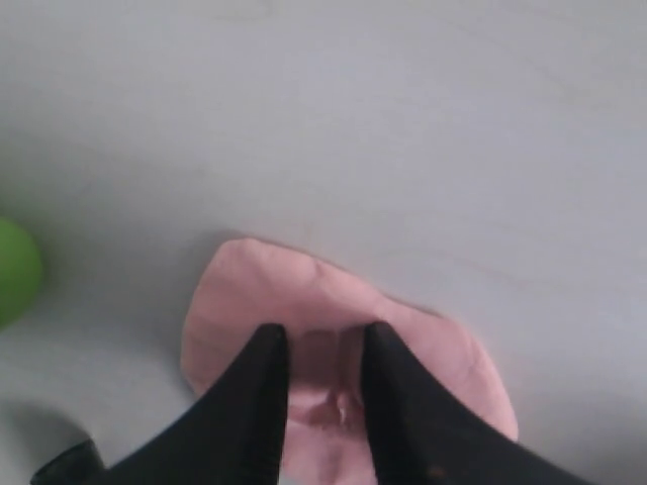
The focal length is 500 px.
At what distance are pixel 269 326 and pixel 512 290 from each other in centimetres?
5.9

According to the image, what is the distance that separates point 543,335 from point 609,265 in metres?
0.023

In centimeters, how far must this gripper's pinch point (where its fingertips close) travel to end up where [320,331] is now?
0.7

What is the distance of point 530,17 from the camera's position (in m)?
0.114

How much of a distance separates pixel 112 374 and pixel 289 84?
90 mm

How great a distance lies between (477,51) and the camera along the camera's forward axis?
116 millimetres

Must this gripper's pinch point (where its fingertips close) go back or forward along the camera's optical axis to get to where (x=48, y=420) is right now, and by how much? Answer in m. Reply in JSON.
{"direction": "forward", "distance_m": 0.019}

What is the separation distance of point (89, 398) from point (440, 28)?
13.1 centimetres

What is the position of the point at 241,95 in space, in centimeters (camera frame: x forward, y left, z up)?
(12.3, 2.0, 3.1)

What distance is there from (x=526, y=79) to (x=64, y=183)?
11.7 cm

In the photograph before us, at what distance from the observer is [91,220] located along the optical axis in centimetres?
13.0

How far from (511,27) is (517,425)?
96 mm

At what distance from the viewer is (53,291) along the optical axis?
0.440 ft

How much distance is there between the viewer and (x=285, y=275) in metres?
0.121

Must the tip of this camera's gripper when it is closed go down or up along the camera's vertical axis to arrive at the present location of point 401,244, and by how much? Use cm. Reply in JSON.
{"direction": "up", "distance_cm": 2.8}

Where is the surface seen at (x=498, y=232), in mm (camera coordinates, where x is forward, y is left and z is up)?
(120, -43, -2)

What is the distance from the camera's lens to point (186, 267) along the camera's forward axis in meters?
0.130

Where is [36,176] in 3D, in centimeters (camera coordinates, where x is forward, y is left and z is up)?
(13.0, 7.4, 1.2)

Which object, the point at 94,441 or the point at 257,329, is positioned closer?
the point at 257,329

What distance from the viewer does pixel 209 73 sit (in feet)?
0.403

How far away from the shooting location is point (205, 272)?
0.125 metres

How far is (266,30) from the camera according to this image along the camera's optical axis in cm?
12.0

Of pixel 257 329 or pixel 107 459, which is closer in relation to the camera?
pixel 257 329

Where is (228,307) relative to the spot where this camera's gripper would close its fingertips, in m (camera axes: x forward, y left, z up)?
(0.004, 0.025, 0.013)

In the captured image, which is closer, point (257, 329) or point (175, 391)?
point (257, 329)
